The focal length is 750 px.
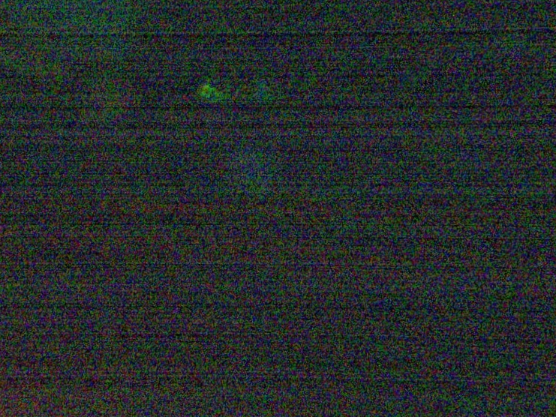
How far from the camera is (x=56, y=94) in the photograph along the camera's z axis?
121 feet

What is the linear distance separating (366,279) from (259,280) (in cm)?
134

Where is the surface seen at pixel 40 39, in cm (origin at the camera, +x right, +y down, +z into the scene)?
(-993, -688, 3000)

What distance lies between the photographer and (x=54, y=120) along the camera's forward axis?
4799 centimetres

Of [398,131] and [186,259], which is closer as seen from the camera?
[186,259]

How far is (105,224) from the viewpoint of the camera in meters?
11.5

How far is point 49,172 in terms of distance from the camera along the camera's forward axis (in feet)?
151

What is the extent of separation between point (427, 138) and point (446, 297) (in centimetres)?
2183

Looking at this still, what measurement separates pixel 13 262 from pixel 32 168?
128 feet

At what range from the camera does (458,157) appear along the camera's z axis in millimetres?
28744

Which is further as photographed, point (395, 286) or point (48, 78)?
point (48, 78)

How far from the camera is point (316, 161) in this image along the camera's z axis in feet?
112

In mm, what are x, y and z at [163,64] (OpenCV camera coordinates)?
(-5280, -6483, 34099)

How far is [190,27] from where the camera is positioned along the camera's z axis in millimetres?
34145

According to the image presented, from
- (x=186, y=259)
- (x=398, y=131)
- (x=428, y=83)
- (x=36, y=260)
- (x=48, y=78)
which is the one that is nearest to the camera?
(x=186, y=259)

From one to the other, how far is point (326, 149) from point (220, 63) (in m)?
7.52

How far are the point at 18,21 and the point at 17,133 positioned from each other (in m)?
26.1

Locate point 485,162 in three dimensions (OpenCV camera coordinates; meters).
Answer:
(7.30, -1.66, 28.62)

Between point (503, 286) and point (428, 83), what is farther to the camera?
point (428, 83)

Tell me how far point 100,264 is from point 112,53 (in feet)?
98.1

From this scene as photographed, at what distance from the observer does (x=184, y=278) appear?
9.28 meters

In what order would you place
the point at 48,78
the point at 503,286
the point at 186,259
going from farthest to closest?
the point at 48,78 > the point at 186,259 > the point at 503,286

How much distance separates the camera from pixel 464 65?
24296mm
